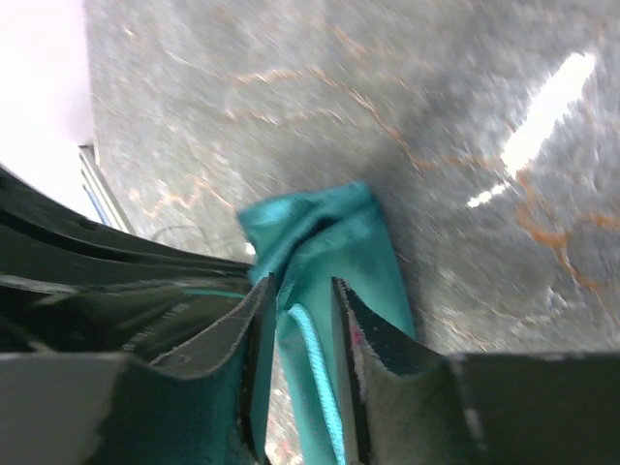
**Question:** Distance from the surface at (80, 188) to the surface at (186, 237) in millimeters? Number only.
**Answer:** 409

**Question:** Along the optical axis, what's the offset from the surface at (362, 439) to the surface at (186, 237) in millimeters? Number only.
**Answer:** 266

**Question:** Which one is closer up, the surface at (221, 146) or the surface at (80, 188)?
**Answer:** surface at (221, 146)

